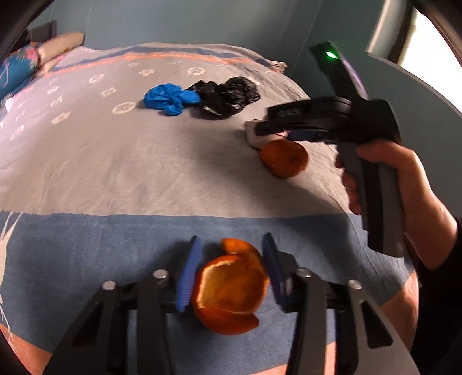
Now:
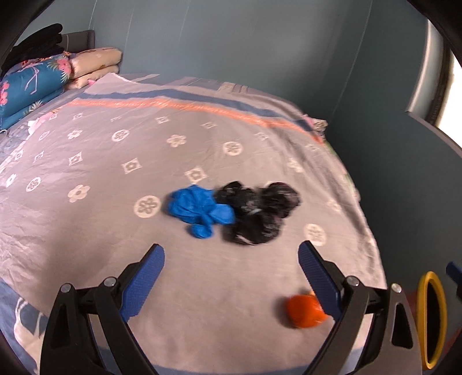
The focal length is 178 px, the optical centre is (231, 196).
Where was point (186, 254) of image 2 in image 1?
[160, 125]
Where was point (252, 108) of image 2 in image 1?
[213, 52]
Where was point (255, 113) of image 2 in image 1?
[215, 55]
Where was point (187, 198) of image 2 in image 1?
[159, 88]
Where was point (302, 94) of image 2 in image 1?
[263, 49]
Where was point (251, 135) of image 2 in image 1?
[213, 65]
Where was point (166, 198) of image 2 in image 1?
[140, 101]
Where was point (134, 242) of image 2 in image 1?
[112, 127]
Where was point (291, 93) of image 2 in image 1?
[252, 48]
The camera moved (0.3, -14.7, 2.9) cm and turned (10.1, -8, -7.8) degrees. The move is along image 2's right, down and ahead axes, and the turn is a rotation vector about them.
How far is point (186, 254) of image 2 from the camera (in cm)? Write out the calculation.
In image 1: (160, 125)
Lens distortion: too large to triangulate
Estimated depth: about 22.1 cm
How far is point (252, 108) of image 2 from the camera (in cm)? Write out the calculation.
In image 1: (213, 52)
Lens distortion: too large to triangulate
Estimated depth: about 60.4 cm
